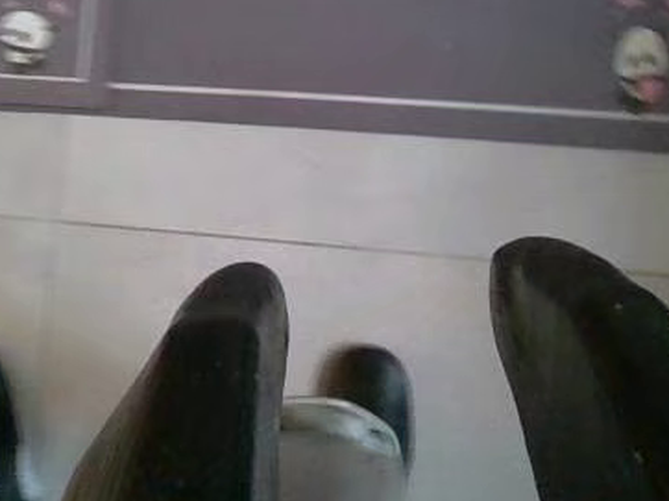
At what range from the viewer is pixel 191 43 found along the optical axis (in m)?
0.629

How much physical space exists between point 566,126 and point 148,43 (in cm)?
35.8

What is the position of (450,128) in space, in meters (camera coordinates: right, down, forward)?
(0.095, -0.102, 0.622)

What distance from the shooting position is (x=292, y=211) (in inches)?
24.93

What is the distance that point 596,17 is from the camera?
0.610m

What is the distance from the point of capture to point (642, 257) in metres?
0.617

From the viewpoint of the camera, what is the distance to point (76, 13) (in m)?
0.631

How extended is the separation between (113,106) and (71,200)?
9.1 cm

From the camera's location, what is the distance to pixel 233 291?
0.082 metres

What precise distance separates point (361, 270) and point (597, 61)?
25.7 cm

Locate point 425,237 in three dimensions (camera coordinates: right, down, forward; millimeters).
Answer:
(76, -12, 626)

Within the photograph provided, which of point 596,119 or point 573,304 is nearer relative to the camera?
point 573,304

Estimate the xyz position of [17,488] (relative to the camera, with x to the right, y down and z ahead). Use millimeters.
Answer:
(-265, 199, 615)

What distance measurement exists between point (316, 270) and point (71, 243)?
8.57 inches

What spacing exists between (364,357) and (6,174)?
352 mm

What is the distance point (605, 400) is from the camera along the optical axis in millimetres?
69

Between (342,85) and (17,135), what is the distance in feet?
0.951

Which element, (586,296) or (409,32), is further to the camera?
(409,32)

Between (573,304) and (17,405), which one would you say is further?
(17,405)

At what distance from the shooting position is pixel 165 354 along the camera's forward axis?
6.9 centimetres

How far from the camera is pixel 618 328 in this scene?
7.2 cm
